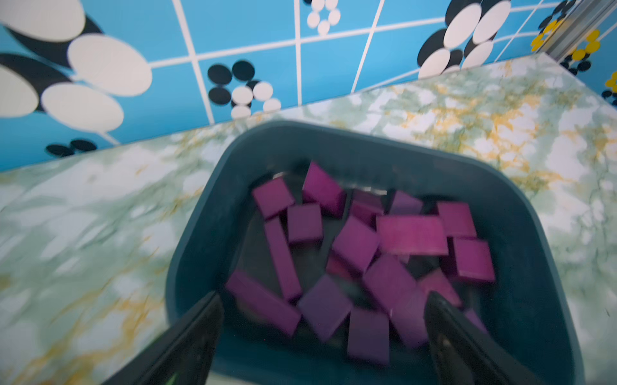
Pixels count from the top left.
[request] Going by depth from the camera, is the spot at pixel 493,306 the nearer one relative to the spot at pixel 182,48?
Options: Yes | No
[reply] Yes
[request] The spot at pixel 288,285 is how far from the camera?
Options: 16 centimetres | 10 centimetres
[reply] 16 centimetres
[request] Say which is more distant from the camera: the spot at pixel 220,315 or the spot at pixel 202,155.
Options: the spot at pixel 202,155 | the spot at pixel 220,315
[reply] the spot at pixel 202,155
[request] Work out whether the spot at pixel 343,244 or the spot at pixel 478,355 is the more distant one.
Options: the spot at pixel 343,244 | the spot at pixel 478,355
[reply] the spot at pixel 343,244
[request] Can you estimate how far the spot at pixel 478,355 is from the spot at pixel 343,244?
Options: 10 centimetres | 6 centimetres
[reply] 10 centimetres
